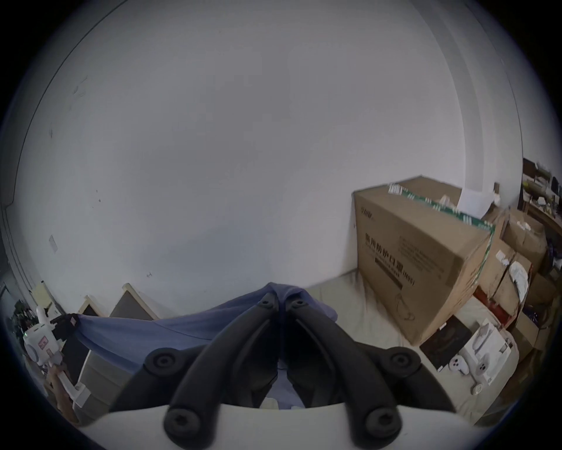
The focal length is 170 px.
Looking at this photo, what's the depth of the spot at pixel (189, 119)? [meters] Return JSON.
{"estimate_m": 0.55}
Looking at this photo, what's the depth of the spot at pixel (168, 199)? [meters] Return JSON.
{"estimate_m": 0.66}
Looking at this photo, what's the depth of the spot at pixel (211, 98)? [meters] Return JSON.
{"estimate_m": 0.53}
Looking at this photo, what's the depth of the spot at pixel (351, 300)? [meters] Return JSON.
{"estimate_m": 0.79}
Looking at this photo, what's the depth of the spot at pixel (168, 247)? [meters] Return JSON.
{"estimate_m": 0.75}
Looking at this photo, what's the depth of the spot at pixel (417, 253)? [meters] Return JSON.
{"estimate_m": 0.43}
